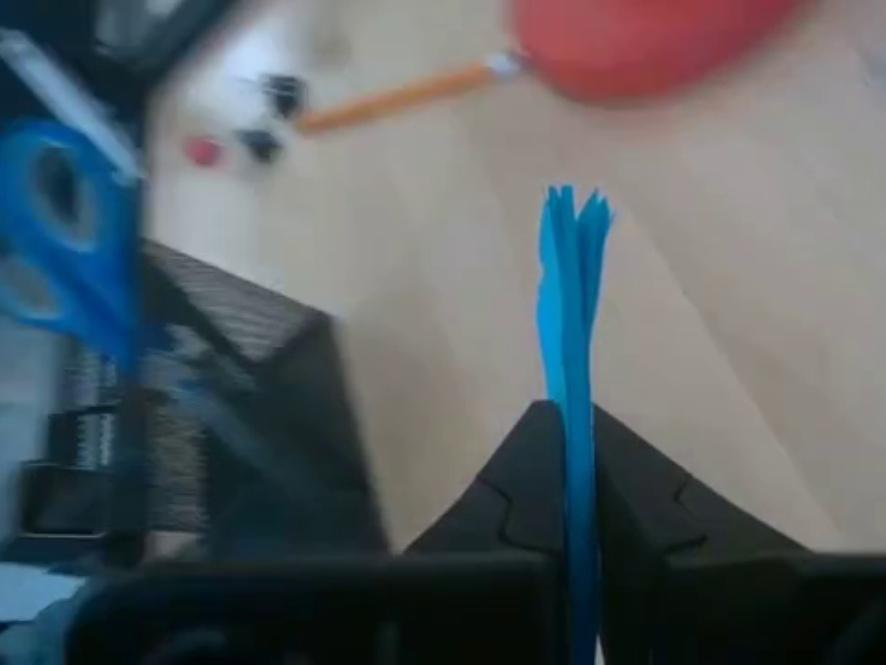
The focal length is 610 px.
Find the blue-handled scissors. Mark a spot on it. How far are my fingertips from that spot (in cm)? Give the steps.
Where the fingertips would meet: at (581, 438), depth: about 10.9 cm
Blue-handled scissors: at (30, 205), depth: about 21.6 cm
Ahead = object depth - fingertip depth = 21.6 - 10.9 = 10.7 cm
Right of the fingertips: about -18.8 cm
Down from the fingertips: about -6.5 cm
Total distance = sqrt(ahead^2 + right^2 + down^2) = sqrt(10.7^2 + (-18.8)^2 + (-6.5)^2) = 22.6 cm
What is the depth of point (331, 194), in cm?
35.3
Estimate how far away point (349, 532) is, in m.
0.232
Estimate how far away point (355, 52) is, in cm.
39.8
